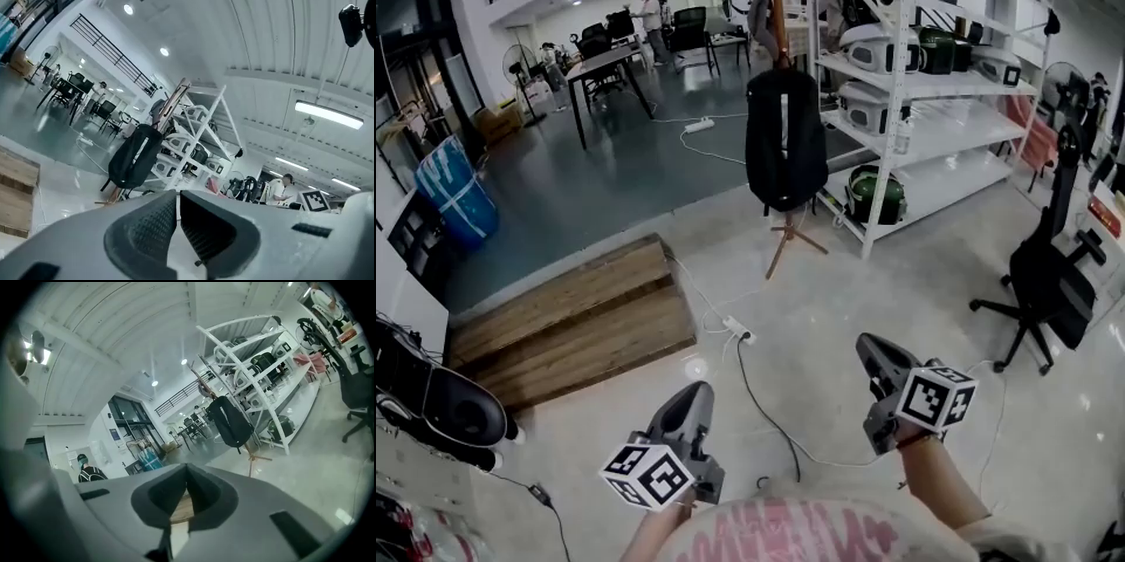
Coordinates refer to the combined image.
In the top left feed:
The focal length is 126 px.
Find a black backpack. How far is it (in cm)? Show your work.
Pixel: (133, 156)
Edges: (117, 185), (156, 129)
Size in pixels = √((156 − 117)² + (185 − 129)²) = 68 px
Real size ≈ 57.3 cm
Distance = focal length × real size ÷ size in pixels = 126 × 57.3 ÷ 68 = 106.2 cm
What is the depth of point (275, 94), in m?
2.077
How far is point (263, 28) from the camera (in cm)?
122.0
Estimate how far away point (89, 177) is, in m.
1.238
